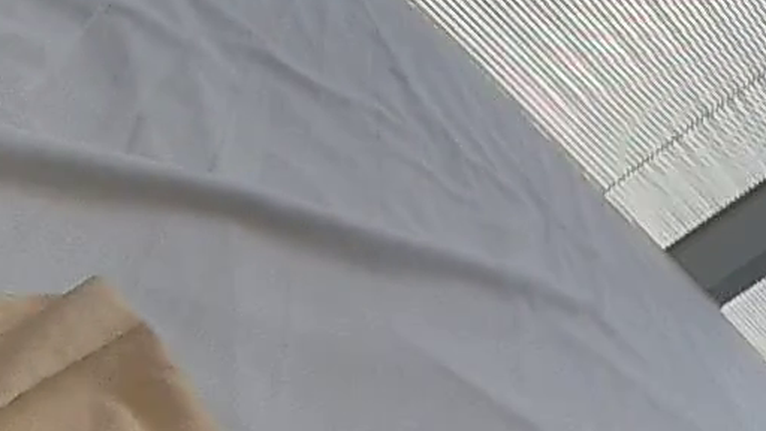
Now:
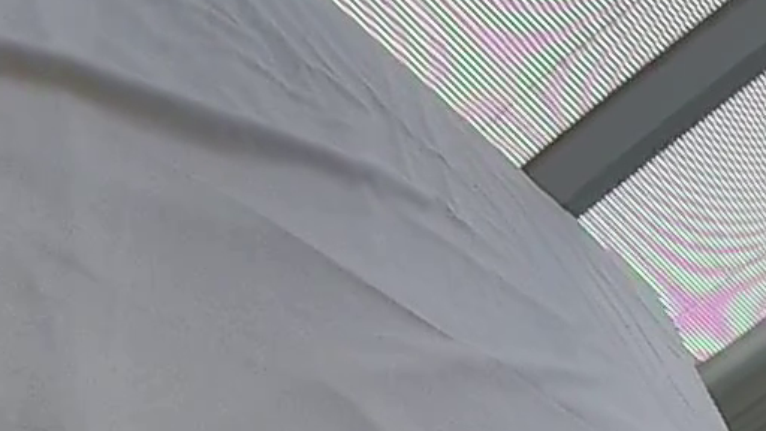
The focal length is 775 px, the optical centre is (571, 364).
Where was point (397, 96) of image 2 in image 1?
[553, 185]
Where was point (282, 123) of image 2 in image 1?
[442, 234]
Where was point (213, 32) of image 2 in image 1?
[379, 132]
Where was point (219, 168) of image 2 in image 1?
[380, 295]
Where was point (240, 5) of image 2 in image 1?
[405, 97]
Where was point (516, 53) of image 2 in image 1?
[673, 136]
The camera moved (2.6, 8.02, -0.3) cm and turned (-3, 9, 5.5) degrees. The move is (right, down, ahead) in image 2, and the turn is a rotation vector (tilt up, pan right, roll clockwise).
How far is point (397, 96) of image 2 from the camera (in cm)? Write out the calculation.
In image 1: (553, 185)
Lens distortion: too large to triangulate
Estimated depth: about 101.3 cm
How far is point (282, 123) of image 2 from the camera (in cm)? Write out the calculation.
In image 1: (442, 234)
Lens distortion: too large to triangulate
Estimated depth: about 64.0 cm
